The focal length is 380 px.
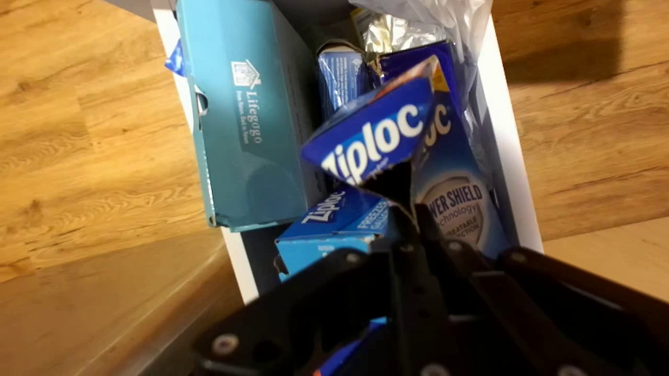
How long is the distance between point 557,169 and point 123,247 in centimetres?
113.6

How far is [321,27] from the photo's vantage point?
17.69 inches

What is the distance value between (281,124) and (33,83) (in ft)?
3.523

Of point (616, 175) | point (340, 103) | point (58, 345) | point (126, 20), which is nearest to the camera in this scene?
point (340, 103)

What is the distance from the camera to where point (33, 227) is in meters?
1.104

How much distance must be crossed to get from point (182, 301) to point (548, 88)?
2.785ft

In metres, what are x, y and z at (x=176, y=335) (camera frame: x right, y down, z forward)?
(-0.160, 0.146, 0.383)

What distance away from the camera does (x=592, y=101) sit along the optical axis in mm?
849

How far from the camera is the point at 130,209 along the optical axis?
104.7 cm

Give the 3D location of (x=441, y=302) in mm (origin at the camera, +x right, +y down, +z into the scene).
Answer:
(25, 27, 93)

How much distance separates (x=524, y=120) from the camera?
872 mm

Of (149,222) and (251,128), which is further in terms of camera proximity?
(149,222)

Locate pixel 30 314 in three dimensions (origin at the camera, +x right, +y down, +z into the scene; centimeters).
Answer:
(-45.8, 18.7, 57.3)

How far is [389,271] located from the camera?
0.372 feet

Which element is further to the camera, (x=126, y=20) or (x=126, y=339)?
(x=126, y=20)

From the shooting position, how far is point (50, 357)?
1.200ft

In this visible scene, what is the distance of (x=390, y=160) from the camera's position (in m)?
0.132

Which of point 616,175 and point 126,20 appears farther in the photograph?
point 126,20

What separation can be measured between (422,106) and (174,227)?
102.5 centimetres

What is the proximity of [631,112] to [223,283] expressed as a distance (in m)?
0.911

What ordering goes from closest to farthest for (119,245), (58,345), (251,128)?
(251,128)
(58,345)
(119,245)

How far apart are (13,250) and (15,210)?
12.2 centimetres

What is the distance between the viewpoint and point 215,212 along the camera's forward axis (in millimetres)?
280
